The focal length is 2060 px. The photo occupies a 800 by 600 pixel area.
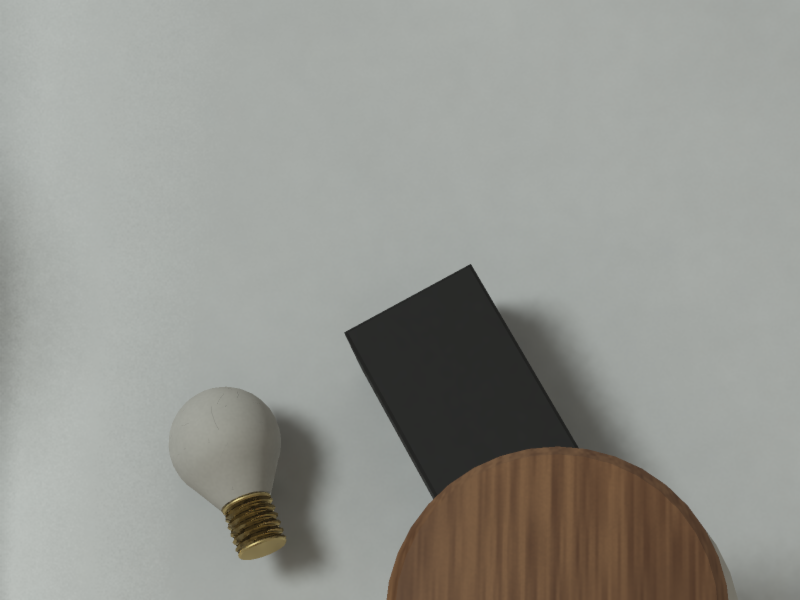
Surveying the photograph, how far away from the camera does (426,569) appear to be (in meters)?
0.366

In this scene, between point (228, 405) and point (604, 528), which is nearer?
point (604, 528)

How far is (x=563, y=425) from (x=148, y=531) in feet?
0.342

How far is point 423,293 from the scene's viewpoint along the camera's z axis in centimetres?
46.6

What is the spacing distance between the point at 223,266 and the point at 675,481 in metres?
0.122

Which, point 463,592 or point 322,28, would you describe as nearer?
point 463,592

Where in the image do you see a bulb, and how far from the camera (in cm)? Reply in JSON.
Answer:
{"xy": [232, 463], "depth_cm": 46.4}

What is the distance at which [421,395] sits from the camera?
1.502 ft

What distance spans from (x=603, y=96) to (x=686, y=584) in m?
0.178

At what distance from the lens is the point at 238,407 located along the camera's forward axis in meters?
0.467

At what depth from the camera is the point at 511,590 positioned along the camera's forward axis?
1.191 feet

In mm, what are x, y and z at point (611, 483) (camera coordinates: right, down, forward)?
(38, 33, 367)

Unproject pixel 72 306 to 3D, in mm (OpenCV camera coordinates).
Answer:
(-81, 2, 506)

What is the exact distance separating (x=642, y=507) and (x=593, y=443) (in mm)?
113

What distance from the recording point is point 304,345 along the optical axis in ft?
1.625

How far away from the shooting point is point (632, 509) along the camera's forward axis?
0.365 meters

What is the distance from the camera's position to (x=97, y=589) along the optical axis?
1.580ft

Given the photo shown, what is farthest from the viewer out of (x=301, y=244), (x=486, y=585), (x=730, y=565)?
(x=301, y=244)
